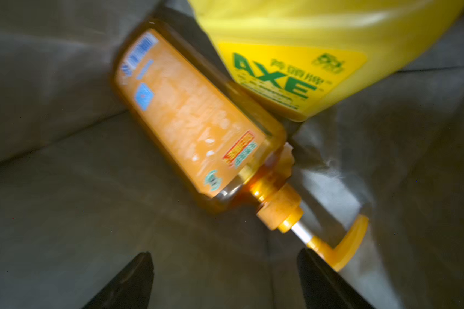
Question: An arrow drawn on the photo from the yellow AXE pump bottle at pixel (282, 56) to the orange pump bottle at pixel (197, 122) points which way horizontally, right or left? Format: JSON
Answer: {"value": "left"}

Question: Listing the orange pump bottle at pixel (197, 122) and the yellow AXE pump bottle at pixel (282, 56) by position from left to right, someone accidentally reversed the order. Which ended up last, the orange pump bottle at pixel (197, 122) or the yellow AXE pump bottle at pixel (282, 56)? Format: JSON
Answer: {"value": "the orange pump bottle"}

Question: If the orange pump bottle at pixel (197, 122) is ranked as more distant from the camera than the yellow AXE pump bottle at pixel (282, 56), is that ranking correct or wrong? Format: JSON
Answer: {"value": "correct"}

